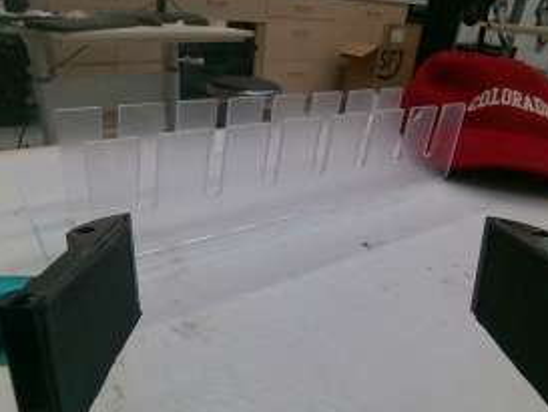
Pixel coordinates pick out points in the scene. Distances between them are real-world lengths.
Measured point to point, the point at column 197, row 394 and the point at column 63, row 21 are 145.7 cm apart.
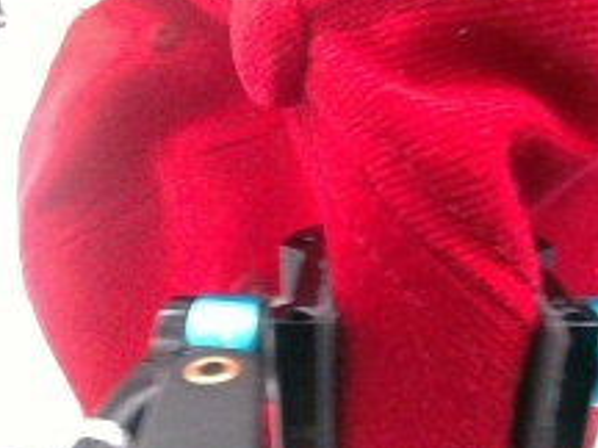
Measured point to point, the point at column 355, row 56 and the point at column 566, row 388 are 5.1 cm apart.
